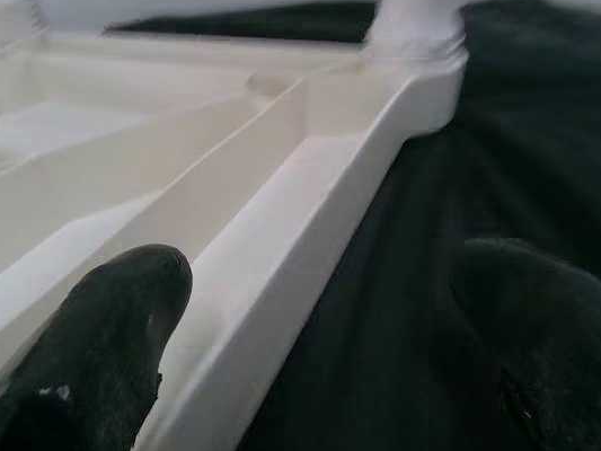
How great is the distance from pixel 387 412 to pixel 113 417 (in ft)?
0.232

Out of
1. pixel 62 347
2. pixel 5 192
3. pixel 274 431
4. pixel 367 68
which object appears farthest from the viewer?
pixel 367 68

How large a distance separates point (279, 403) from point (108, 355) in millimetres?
63

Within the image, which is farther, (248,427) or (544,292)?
(248,427)

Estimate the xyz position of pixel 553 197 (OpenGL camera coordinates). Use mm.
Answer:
(105, 12, -193)

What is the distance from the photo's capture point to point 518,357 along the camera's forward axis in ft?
0.256

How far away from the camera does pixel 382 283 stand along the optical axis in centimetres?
15.3

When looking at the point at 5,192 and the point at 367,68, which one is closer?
the point at 5,192

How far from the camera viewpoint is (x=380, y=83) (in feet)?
0.759

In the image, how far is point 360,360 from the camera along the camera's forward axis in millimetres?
126

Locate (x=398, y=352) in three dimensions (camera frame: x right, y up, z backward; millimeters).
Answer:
(27, -35, -129)

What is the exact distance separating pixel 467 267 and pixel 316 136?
0.155 metres

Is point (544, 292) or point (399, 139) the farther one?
point (399, 139)

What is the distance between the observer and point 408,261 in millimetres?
165

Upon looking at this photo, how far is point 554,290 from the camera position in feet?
0.242

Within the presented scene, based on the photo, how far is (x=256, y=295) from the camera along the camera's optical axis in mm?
112

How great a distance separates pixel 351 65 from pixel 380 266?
122mm

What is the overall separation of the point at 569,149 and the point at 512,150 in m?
0.027

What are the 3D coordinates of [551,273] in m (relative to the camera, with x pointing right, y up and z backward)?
(0.042, -0.008, -0.077)

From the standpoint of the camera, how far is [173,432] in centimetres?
8.6

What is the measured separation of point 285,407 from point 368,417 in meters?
0.020

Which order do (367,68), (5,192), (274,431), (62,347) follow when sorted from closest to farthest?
(62,347) → (274,431) → (5,192) → (367,68)

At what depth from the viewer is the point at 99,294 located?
0.070m
